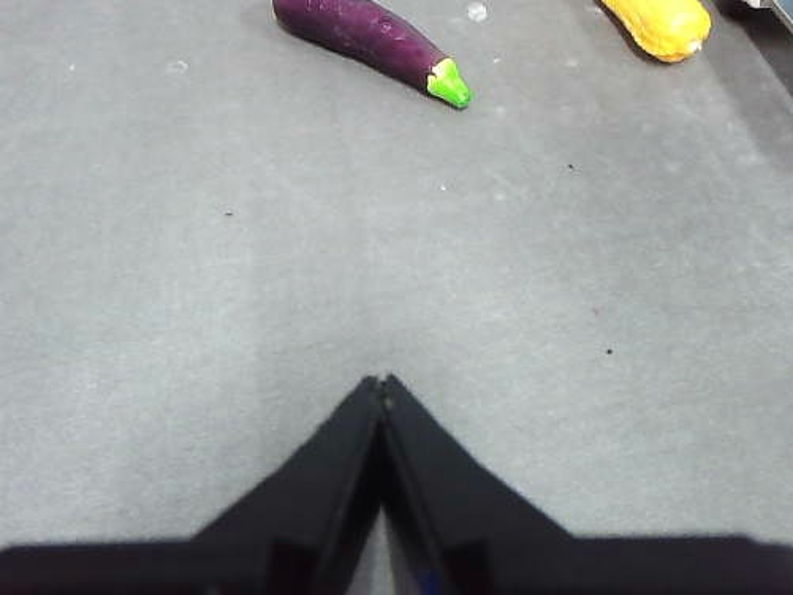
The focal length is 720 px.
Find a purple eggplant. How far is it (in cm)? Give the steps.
Position in the image: (323, 11)
Opposite edges: (364, 62), (387, 11)
Span in pixels = √((387 − 364)² + (62 − 11)²) = 56 px
Actual span ≈ 3.7 cm
Depth = focal length × actual span ÷ span in pixels = 720 × 3.7 ÷ 56 = 47.6 cm
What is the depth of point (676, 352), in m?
0.377
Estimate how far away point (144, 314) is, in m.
0.393
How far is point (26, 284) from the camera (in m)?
0.404
